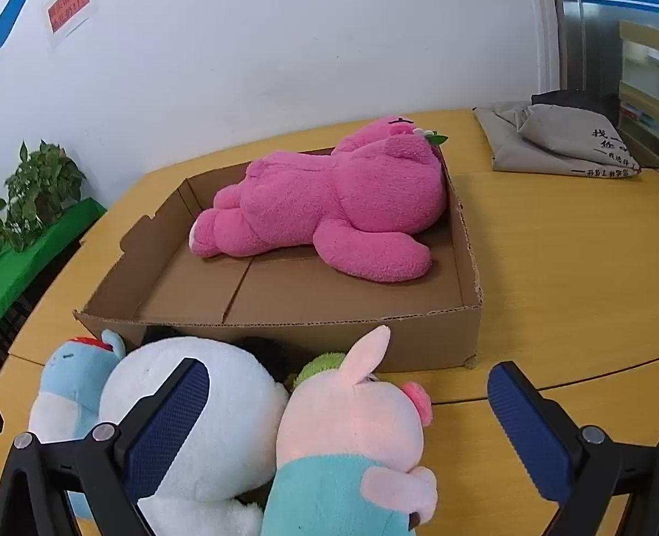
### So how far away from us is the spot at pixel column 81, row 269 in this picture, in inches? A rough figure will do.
24 in

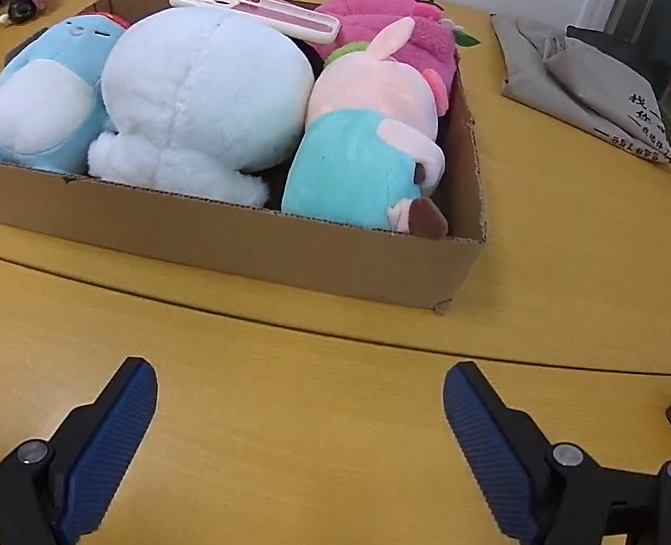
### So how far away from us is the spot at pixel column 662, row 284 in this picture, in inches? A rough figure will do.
15 in

